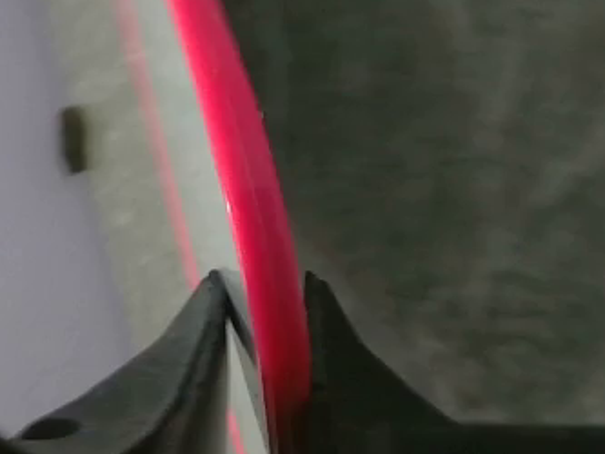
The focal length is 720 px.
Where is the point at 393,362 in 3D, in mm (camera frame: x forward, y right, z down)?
(336, 42, 63)

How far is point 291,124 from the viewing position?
363 millimetres

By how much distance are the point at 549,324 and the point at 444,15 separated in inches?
4.49

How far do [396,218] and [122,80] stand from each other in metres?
0.355

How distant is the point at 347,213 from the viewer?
0.338m

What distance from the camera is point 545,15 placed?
0.216 meters

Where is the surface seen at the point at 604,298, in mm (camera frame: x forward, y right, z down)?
(223, 94, 22)

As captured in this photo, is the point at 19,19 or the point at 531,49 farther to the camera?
the point at 19,19

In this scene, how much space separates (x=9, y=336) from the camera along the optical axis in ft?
2.435

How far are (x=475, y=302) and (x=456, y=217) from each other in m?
0.034

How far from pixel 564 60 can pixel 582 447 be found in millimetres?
201

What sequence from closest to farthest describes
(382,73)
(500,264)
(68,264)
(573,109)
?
(573,109) < (500,264) < (382,73) < (68,264)

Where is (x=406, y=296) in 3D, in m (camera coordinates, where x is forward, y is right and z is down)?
(0.314, 0.045, 0.030)

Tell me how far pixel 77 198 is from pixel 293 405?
0.725m

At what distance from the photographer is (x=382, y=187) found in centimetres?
31.0

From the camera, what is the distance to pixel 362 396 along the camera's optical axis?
87 mm

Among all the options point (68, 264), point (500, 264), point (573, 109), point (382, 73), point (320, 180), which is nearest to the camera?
point (573, 109)

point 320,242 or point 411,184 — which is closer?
point 411,184

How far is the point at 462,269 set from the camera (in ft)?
0.912

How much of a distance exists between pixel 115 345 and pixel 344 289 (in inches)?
19.52

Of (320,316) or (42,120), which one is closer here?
(320,316)

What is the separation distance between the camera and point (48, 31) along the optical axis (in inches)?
30.35

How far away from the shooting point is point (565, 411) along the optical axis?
24.9cm
